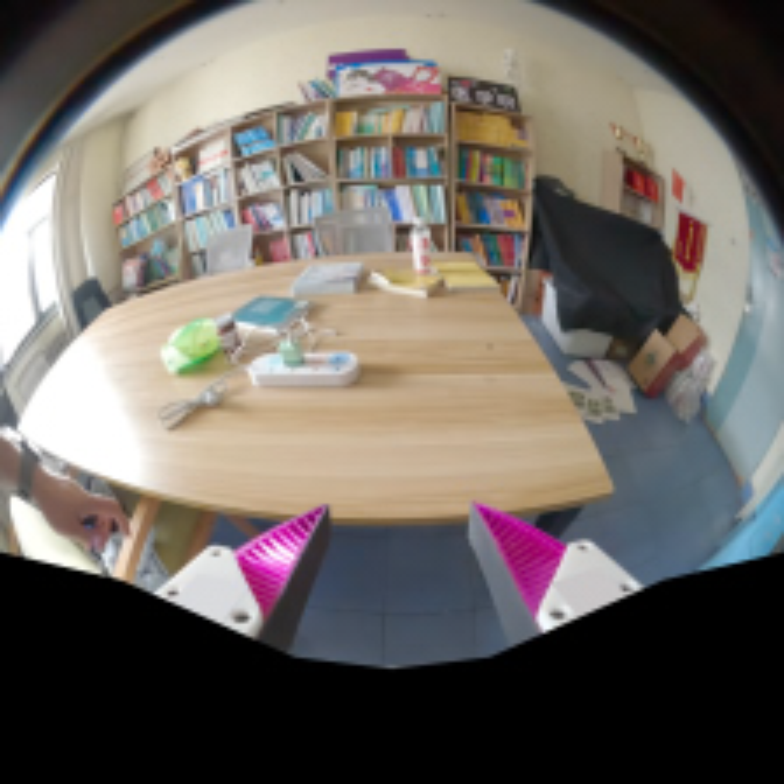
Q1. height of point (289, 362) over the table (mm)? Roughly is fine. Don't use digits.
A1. Forty millimetres.

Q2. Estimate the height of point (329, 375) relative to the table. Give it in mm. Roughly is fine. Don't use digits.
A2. Twenty-seven millimetres.

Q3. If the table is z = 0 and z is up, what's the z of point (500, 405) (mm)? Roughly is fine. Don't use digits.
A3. Zero millimetres.

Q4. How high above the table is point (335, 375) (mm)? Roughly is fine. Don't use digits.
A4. Twenty-seven millimetres.

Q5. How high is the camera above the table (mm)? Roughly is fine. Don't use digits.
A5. Three hundred sixty-eight millimetres.

